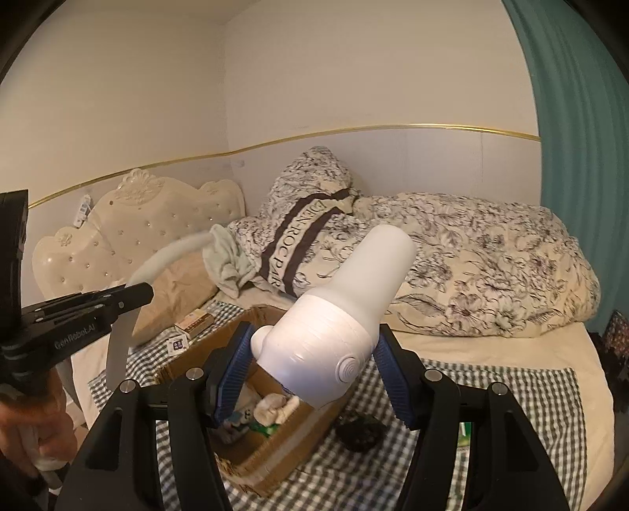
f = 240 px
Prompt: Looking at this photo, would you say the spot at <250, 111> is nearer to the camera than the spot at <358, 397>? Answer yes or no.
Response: No

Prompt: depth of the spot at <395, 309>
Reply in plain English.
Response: The depth is 55.0 cm.

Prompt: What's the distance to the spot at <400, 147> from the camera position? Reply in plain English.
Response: It's roughly 109.7 cm from the lens.

